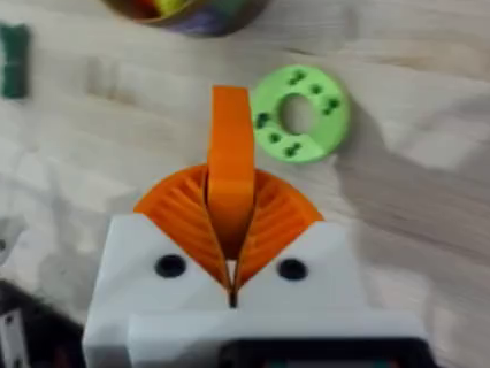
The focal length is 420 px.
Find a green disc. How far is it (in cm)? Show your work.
Pixel: (297, 148)
Endpoints: (300, 66), (300, 162)
Size in the image = 162 − 66 = 96 px
Real size ≈ 8.5 cm
Distance from the camera = focal length × real size ÷ size in the image = 420 × 8.5 ÷ 96 = 37.2 cm
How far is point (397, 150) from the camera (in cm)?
35.4
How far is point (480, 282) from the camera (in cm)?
32.8
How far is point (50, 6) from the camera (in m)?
0.527
